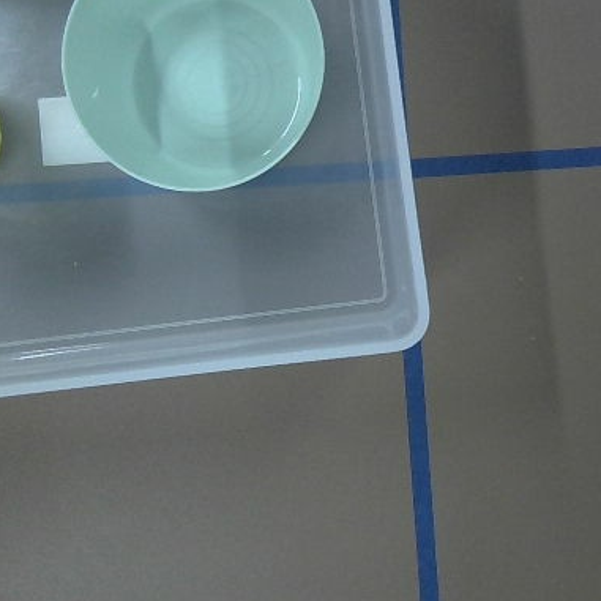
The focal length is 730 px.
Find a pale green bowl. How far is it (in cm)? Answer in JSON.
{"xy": [194, 49], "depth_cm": 37.9}
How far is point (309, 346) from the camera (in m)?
0.298
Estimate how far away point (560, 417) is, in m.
0.386
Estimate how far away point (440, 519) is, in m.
0.386
